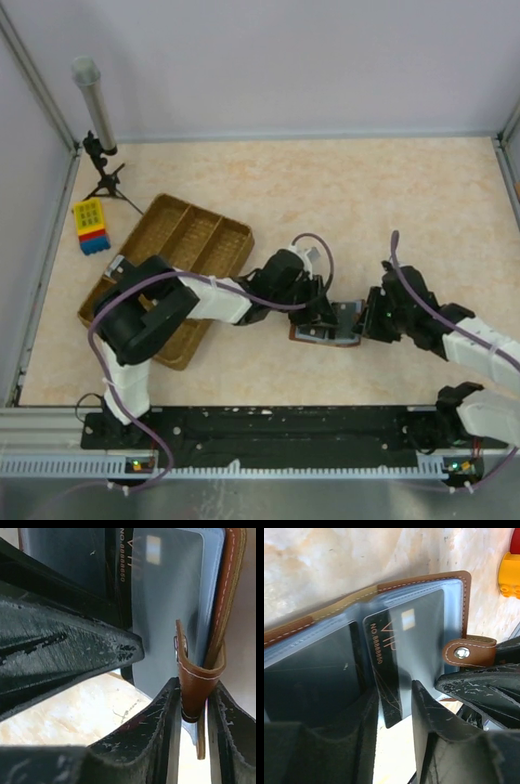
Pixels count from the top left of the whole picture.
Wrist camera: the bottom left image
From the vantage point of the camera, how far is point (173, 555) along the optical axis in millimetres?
133

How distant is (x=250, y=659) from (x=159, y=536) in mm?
70

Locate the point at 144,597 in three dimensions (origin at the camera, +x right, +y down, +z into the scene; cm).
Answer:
(0.8, -2.8, 15.8)

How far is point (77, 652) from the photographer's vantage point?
0.494ft

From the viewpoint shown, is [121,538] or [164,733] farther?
[121,538]

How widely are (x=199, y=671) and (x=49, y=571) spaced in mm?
92

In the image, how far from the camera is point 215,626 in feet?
0.40

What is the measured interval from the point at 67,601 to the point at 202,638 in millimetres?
72

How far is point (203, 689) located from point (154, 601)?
0.171 feet

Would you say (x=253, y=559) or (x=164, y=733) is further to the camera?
(x=253, y=559)

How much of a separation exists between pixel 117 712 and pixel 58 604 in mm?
105

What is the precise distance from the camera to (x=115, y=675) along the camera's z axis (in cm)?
21.4

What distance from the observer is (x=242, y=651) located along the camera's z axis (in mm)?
149

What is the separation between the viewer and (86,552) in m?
0.18

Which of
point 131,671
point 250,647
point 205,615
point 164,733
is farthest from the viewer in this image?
point 131,671

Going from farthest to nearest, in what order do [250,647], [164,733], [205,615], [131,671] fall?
[131,671]
[250,647]
[205,615]
[164,733]

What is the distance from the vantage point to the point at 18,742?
0.34m

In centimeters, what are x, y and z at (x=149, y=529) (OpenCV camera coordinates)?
(0.9, -5.4, 14.0)

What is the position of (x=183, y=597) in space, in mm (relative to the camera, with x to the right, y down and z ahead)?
(23, -24, 135)

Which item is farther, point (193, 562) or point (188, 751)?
point (188, 751)

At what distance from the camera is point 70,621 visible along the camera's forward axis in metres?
0.14

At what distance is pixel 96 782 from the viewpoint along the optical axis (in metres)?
0.04

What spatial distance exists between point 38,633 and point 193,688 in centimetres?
6.6
